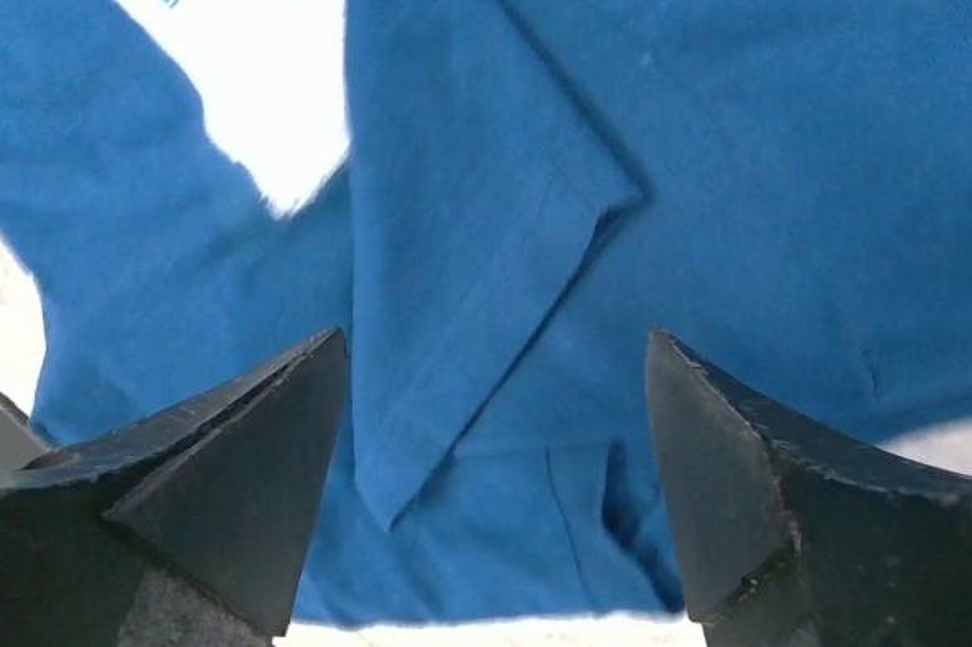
How far forward of the tool tip is the blue cloth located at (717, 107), along the tool axis in mm? Answer: 56mm
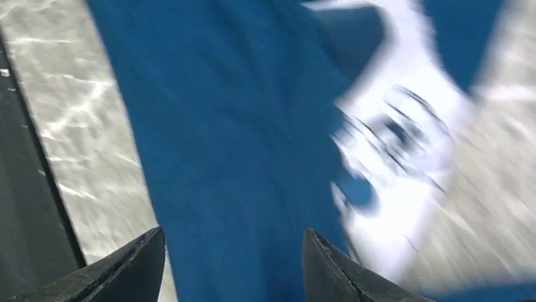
How far forward of the tool tip is the blue cloth located at (230, 75), along the tool axis in mm? Answer: 109mm
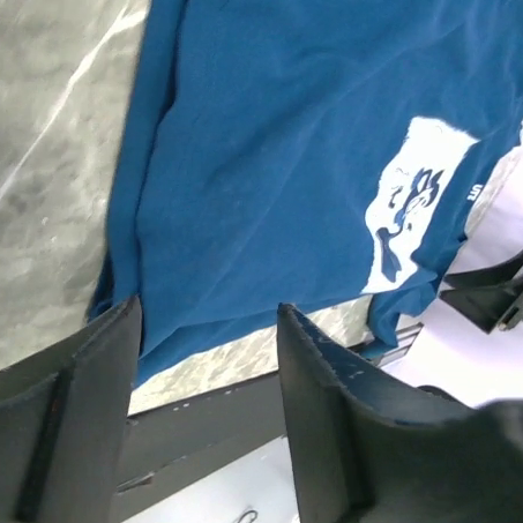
How far forward of the tool tip is the blue cloth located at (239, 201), along the tool axis in mm? Answer: 93mm
